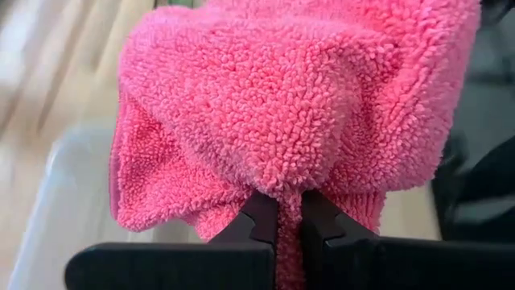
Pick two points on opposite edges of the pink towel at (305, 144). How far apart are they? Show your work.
Real size ≈ 14.0 cm
Edge pixels: (113, 144), (442, 144)
Size in the image = 442 - 113 = 329 px
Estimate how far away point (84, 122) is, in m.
0.39
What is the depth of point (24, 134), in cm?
36.5
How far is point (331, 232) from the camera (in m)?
0.06
